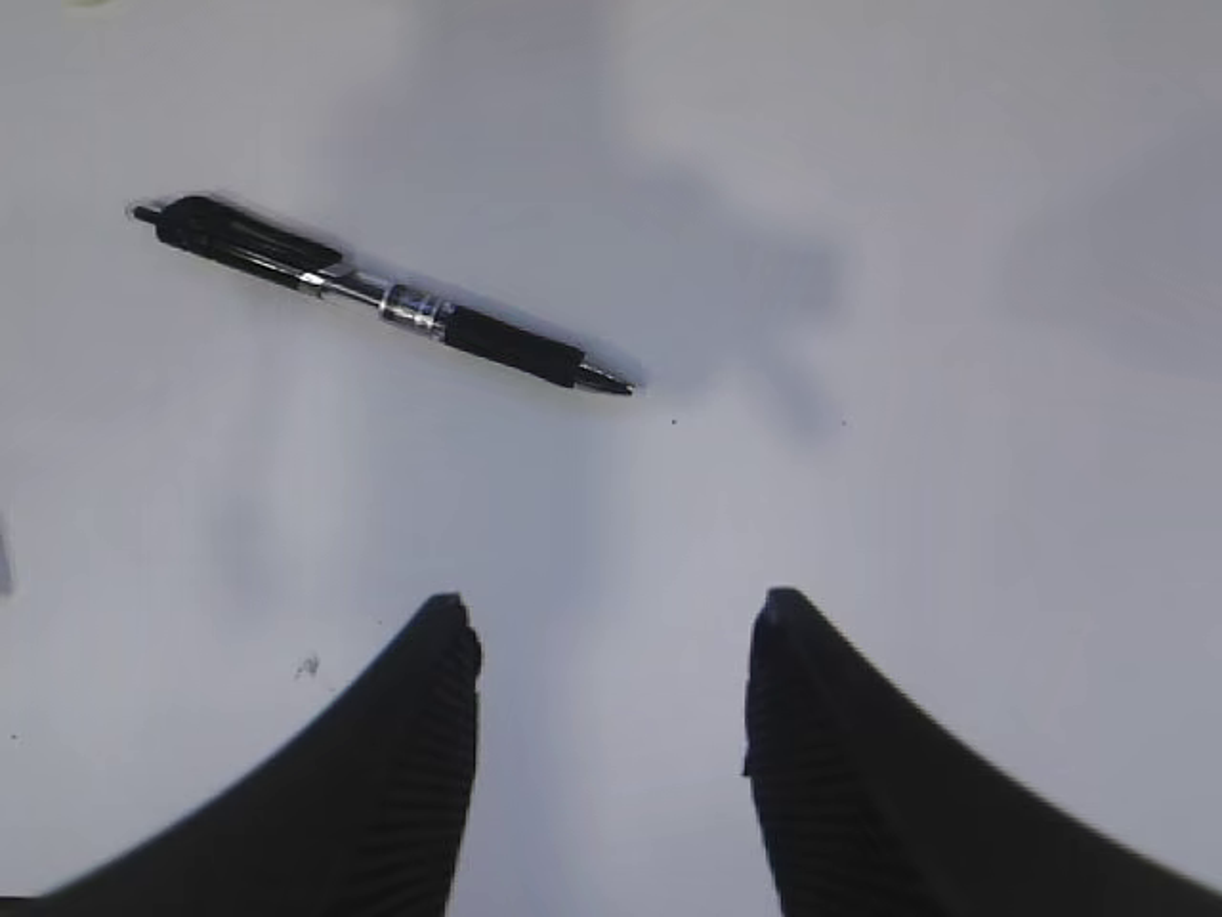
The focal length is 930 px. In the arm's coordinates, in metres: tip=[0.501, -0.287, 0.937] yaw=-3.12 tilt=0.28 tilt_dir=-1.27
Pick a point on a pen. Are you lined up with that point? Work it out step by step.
Pen: pixel (205, 228)
Where the gripper would land: (638, 432)
Offset right in the image ≈ -0.120 m
Offset up in the image ≈ 0.057 m
Image right, in the arm's axes = (cos(yaw), sin(yaw)) = (cos(-3.12), sin(-3.12)) = (-1.000, -0.022)
Image up, in the arm's axes = (-sin(yaw), cos(yaw)) = (0.022, -1.000)
Move = offset right × image right + offset up × image up = -0.120 × (-1.000, -0.022) + 0.057 × (0.022, -1.000) = (0.121, -0.054) m
New position = tip + move = (0.501, -0.287) + (0.121, -0.054) = (0.622, -0.341) m
Length of the move = √(0.121² + (-0.054)²) = 0.133 m
Lined up (within 0.02 m)? 0.133 ≥ 0.02, so no
